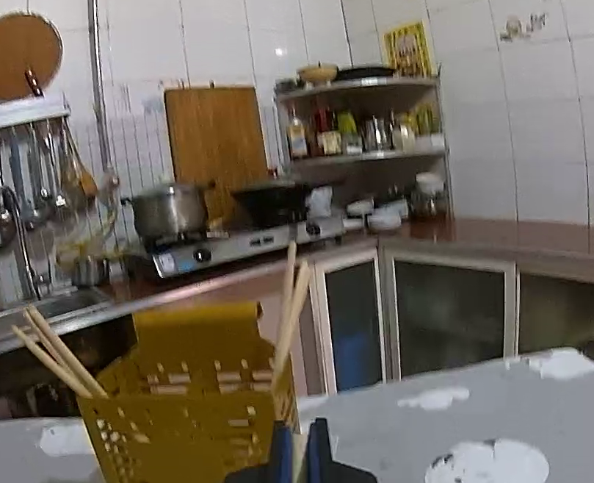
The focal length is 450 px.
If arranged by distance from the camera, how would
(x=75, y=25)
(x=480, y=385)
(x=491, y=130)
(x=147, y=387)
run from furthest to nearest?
(x=491, y=130) → (x=75, y=25) → (x=480, y=385) → (x=147, y=387)

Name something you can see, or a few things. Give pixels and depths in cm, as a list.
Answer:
- holder (186,442): 28.0 cm

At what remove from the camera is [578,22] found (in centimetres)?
134.7

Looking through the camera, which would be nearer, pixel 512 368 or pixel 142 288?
pixel 512 368

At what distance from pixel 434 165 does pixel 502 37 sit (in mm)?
686

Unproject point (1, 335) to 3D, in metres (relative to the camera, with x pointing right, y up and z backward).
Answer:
(-0.752, -0.209, -0.953)

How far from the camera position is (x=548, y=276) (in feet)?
3.76

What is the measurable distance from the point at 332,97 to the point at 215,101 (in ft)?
1.76

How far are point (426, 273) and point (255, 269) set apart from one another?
0.60 meters

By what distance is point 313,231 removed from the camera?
155.7cm

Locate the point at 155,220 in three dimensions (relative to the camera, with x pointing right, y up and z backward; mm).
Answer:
(-441, 73, -1373)

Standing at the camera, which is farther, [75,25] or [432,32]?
[432,32]

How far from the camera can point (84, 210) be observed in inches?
58.89

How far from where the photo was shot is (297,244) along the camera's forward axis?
155.0 cm

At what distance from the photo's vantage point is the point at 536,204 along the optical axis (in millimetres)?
1667

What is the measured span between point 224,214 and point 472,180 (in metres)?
1.09

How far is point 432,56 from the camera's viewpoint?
6.343 ft

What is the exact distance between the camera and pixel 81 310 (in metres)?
1.07
